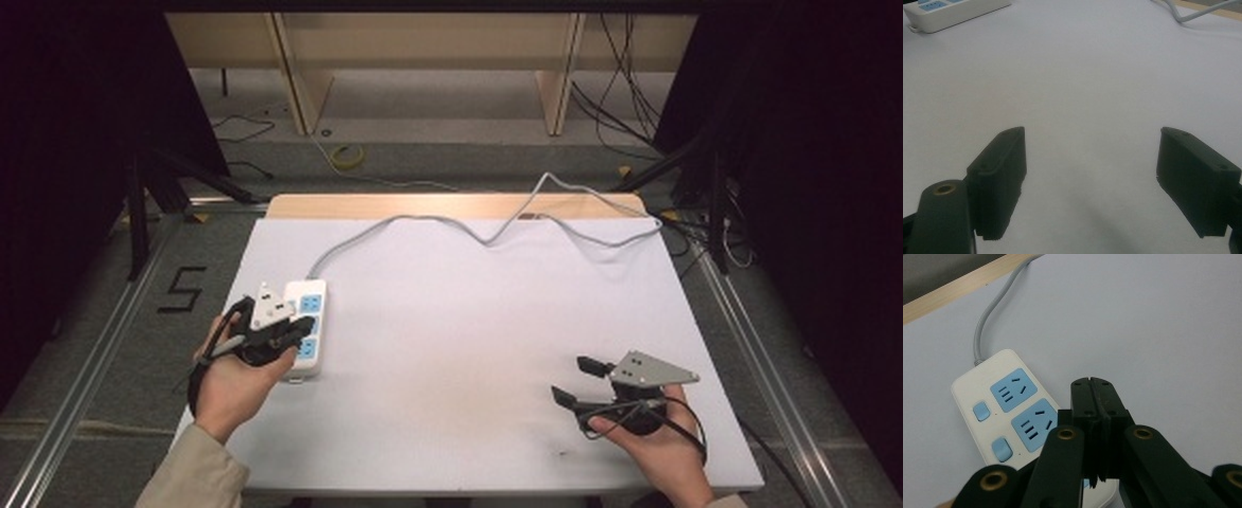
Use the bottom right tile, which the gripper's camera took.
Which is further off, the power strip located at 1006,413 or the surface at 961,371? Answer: the surface at 961,371
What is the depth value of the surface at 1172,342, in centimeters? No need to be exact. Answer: 24 cm
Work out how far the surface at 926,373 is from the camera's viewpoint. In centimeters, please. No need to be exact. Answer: 27 cm
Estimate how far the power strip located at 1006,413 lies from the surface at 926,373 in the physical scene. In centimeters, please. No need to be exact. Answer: 15 cm
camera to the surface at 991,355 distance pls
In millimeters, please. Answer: 269 mm
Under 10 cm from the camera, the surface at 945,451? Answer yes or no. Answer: no
